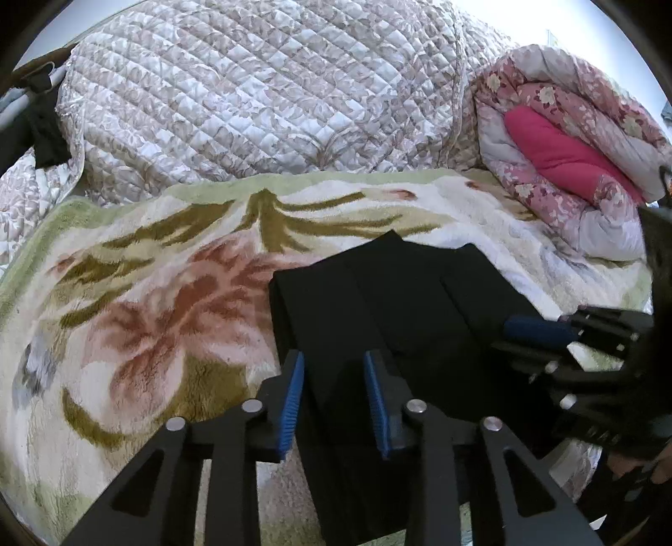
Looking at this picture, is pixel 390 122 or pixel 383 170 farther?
pixel 383 170

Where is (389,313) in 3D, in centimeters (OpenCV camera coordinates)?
(3.7, 1.5, 16.0)

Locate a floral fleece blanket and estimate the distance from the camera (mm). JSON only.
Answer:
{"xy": [147, 318], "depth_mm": 194}

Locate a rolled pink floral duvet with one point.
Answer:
(566, 159)

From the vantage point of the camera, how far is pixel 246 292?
20.5 centimetres

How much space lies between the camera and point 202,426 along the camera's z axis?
0.066m

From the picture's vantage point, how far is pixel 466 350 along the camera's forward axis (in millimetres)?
143

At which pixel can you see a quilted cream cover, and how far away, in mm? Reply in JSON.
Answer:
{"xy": [261, 95], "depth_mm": 340}

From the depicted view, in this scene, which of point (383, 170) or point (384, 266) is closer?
point (384, 266)

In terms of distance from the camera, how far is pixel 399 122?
41.3 centimetres

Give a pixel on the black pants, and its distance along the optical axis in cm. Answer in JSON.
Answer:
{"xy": [398, 303], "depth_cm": 16.7}

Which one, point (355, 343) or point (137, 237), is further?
point (137, 237)

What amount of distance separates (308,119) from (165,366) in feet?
1.377

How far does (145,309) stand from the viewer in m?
0.199

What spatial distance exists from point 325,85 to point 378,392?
1.556 feet

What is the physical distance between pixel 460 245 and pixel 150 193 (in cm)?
50.5

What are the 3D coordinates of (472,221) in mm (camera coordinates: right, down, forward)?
(206, -98, 329)

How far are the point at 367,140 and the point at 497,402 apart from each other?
0.458m

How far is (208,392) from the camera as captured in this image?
140 mm

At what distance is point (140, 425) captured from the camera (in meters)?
0.119

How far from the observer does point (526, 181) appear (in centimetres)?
38.2
